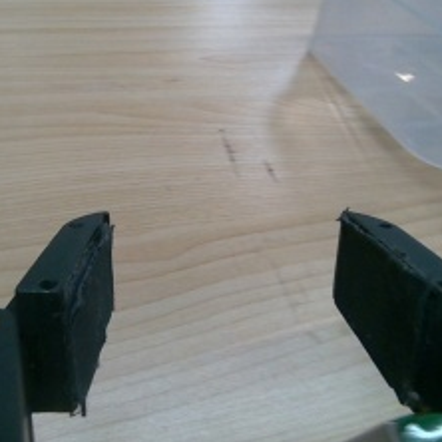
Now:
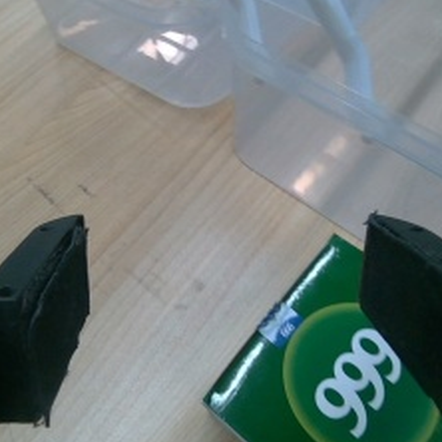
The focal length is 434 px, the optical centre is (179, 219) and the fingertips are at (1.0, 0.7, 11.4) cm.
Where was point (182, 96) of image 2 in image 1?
[422, 150]
